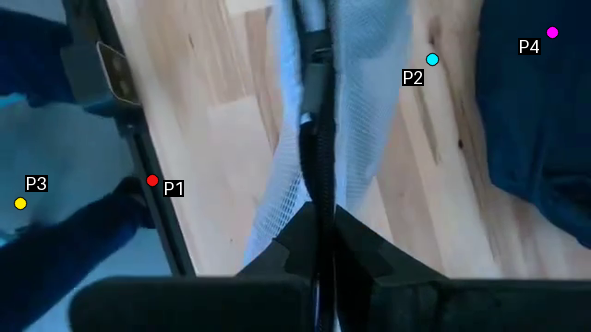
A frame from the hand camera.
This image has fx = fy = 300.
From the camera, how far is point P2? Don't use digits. twenty-nine centimetres
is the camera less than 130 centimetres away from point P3 yes
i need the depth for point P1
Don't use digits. twenty-five centimetres
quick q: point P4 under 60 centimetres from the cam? yes
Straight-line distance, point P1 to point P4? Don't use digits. forty centimetres
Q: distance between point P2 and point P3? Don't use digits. one hundred one centimetres
